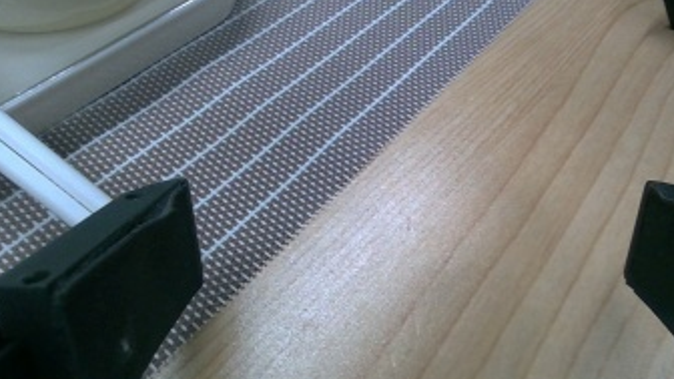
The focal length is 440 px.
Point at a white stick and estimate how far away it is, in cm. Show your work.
Position in the image: (21, 161)
Endpoints: (6, 177), (36, 139)
Apparent size = sqrt((36 - 6)^2 + (177 - 139)^2) = 48 px
Physical size: about 1.0 cm
Distance from the camera = focal length * physical size / apparent size = 440 * 1.0 / 48 = 9.2 cm
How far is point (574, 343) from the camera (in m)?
0.108
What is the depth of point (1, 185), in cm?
11.5
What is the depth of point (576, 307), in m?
0.113
